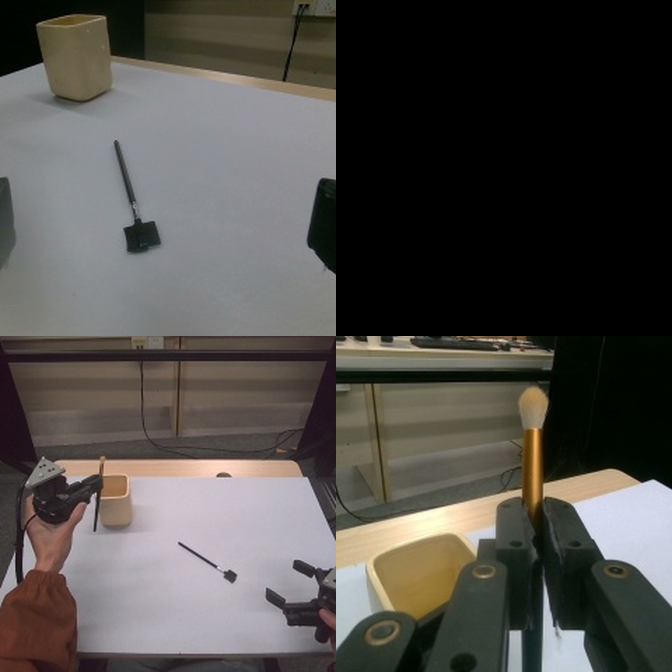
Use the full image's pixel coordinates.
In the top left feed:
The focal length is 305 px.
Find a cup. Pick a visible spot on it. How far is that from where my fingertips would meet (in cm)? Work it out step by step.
Where the fingertips would meet: at (156, 184), depth ≈ 11.2 cm
Cup: at (74, 56), depth ≈ 42.0 cm
Forward = object depth − fingertip depth = 42.0 − 11.2 = 30.8 cm
Right of the fingertips ≈ -8.8 cm
Down from the fingertips ≈ -15.9 cm
Straight-line distance = √(forward² + right² + down²) = √(30.8² + (-8.8)² + (-15.9)²) = 35.8 cm
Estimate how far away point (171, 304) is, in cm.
18.6
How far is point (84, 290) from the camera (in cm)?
20.0
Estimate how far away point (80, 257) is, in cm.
22.3
